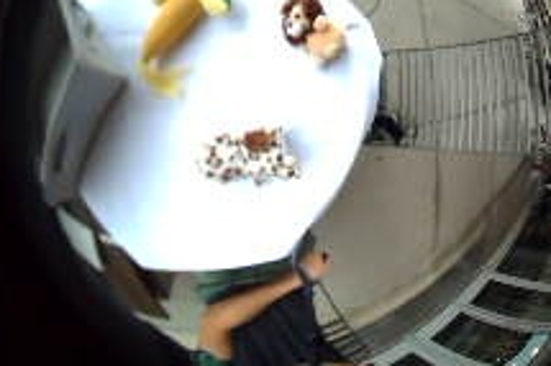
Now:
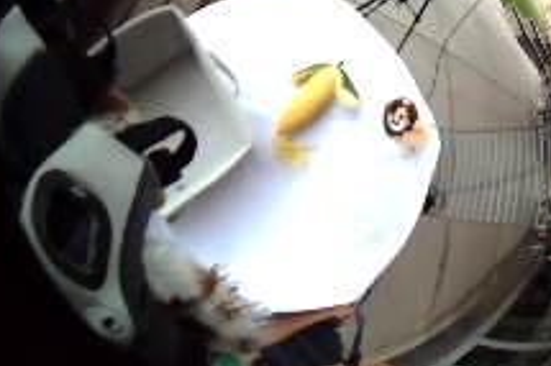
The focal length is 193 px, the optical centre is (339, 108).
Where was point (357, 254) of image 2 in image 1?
[270, 201]
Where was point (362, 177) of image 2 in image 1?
[260, 102]
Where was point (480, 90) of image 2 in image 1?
[457, 15]
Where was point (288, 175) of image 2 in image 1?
[168, 111]
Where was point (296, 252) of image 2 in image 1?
[195, 201]
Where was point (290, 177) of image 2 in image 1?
[171, 114]
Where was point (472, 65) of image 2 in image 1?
out of view
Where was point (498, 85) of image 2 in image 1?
[477, 10]
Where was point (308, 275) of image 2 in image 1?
[217, 229]
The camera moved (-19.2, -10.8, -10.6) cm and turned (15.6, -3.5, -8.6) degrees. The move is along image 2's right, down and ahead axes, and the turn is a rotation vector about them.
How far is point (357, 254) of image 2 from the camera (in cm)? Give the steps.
Match in image 1: (270, 201)
Lens distortion: too large to triangulate
Depth by eye ≈ 39.8 cm
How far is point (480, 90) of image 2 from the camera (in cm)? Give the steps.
Match in image 1: (457, 15)
Lens distortion: too large to triangulate
Depth by eye ≈ 217.6 cm
